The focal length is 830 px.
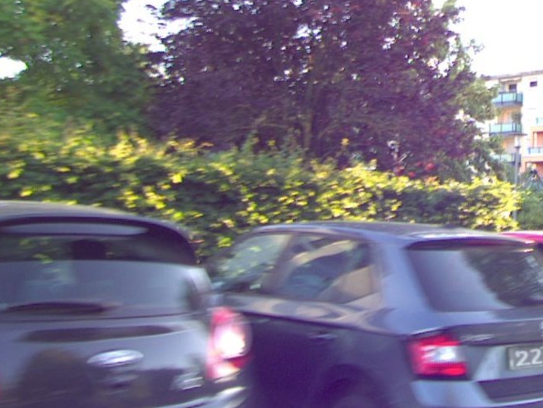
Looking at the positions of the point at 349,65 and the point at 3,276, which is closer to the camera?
the point at 3,276

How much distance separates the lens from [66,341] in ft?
10.4

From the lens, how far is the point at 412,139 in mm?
14543

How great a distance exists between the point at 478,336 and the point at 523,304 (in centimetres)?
43

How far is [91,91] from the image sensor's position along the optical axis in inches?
515

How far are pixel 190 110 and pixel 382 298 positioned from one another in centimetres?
855

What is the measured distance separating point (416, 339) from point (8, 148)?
245 inches

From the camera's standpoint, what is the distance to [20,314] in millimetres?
3153

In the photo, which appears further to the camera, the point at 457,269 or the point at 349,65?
the point at 349,65

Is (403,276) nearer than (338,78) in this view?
Yes

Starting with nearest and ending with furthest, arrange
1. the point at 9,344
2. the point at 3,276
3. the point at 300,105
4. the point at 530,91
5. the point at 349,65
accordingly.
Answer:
the point at 9,344, the point at 3,276, the point at 349,65, the point at 300,105, the point at 530,91

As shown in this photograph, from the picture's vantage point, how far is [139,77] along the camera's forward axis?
14.0 metres

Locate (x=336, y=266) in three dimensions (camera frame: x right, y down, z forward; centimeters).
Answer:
(39, 36, 487)

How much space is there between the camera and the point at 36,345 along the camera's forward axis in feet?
10.1

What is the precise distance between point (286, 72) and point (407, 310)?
411 inches

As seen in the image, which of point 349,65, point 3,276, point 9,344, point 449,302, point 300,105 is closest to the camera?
point 9,344

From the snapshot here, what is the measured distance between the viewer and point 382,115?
13.5m

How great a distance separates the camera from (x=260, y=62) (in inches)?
565

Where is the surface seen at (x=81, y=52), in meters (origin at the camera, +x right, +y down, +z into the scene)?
(-3.06, -2.39, 14.47)

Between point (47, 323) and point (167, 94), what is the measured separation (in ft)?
36.2

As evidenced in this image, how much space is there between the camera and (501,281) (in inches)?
167

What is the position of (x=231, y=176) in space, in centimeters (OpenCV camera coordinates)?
(-44, -31, 1016)

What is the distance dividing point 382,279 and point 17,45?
8615 millimetres
